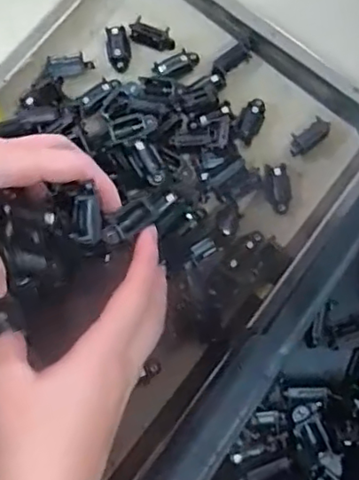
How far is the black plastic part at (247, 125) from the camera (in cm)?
44.5
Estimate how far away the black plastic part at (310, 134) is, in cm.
44.5
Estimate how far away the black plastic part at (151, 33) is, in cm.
45.5
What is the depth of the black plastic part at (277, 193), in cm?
43.0
